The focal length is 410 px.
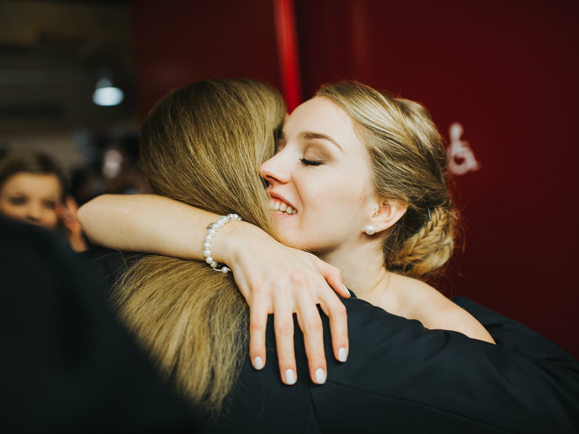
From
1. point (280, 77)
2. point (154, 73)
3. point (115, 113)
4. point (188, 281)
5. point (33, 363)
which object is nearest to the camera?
point (33, 363)

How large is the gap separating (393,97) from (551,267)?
744mm

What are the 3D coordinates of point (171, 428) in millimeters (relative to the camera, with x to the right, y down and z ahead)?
(-131, 235, 459)

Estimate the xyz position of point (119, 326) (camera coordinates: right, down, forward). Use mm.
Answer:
(-177, 114, 430)

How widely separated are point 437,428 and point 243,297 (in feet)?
1.52

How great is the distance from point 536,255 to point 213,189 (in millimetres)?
1061

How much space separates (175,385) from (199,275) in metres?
0.28

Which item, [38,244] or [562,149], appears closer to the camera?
[38,244]

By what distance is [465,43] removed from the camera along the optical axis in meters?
1.41

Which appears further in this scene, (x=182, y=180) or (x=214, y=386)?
(x=182, y=180)

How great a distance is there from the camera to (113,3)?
6.14 meters

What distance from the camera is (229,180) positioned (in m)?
1.18

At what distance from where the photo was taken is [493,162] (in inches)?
55.7

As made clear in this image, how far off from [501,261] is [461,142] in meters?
0.45

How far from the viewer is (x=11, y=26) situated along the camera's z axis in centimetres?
592

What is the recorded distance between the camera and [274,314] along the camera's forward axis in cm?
82

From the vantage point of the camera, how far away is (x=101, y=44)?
21.7 feet

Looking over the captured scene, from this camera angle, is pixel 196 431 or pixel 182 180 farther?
pixel 182 180

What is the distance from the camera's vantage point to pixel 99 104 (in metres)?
8.86

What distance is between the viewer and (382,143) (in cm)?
119

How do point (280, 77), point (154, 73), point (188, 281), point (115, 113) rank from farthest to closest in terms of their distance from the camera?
point (115, 113)
point (154, 73)
point (280, 77)
point (188, 281)

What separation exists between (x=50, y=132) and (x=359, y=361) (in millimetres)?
10212

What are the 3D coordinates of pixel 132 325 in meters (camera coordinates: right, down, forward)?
(-0.33, 0.23, 0.88)
